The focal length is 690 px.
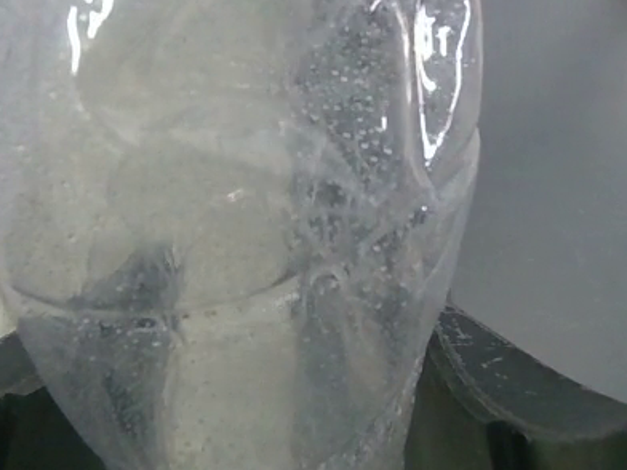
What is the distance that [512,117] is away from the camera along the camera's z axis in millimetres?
640

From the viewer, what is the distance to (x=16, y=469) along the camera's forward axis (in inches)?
2.72

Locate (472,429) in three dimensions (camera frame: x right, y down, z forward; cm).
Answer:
(1.6, 1.9, 7.1)

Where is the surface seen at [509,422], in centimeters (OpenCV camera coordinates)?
(1.8, 1.7, 6.6)

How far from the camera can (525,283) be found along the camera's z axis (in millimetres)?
565

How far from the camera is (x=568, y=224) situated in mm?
599

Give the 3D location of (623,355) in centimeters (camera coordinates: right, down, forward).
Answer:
(24.4, 9.5, 55.3)

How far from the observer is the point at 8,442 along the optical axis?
0.07 meters

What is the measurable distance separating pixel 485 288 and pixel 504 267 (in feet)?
0.09

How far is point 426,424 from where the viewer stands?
0.10 metres

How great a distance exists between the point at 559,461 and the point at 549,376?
39 millimetres

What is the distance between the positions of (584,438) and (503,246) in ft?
1.81

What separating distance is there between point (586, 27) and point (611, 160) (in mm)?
167

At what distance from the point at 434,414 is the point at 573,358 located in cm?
49.4

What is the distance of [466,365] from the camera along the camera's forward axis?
0.291 feet

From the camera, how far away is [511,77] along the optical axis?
664mm

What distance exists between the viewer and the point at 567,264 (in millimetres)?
580
